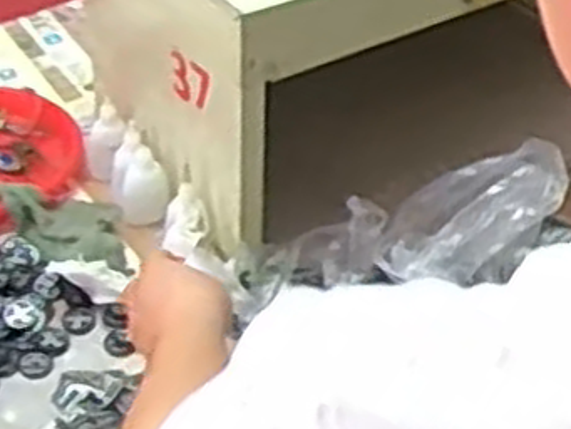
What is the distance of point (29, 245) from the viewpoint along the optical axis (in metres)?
1.04

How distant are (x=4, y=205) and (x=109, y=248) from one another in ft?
0.41

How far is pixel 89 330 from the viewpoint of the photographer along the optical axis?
0.98 meters

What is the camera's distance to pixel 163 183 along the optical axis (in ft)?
3.49

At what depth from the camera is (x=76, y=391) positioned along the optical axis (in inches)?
36.56

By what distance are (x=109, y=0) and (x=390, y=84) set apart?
35.5 cm

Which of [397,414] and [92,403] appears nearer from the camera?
[397,414]

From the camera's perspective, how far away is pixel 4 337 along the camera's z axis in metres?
0.97

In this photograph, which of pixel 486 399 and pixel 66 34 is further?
pixel 66 34

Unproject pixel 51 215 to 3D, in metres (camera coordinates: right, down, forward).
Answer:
(-0.216, 0.001, 1.072)

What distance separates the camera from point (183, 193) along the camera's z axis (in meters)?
1.00

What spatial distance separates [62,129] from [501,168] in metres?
0.49

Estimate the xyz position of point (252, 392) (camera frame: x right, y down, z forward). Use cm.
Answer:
(-1.0, 5.3, 34.1)

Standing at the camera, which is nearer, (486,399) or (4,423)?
(486,399)

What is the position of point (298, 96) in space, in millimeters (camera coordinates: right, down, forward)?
(11, -97, 940)

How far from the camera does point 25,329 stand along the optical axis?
98.0 cm

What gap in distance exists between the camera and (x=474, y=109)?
1039 mm

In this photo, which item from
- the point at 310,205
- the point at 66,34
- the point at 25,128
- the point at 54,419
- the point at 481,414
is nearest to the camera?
the point at 481,414

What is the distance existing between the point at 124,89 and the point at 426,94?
1.228ft

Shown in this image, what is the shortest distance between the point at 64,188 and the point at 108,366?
233mm

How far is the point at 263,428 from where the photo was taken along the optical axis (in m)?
0.33

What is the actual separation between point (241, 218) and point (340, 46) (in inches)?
6.90

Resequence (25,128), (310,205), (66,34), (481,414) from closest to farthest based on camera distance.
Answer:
(481,414) < (310,205) < (25,128) < (66,34)
